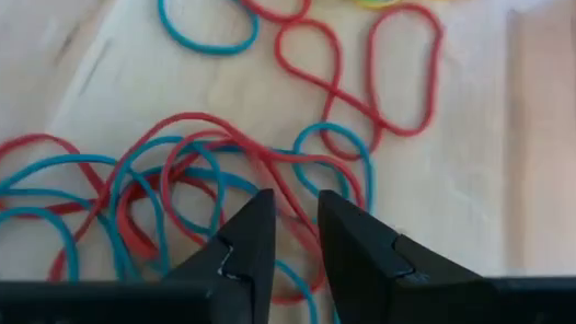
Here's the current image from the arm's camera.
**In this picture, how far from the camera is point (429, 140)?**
Around 15 cm.

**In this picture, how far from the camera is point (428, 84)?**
Around 16 cm.

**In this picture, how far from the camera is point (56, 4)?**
Around 12 cm.

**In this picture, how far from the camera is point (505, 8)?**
Around 19 cm.

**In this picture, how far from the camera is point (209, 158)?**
Around 12 cm.

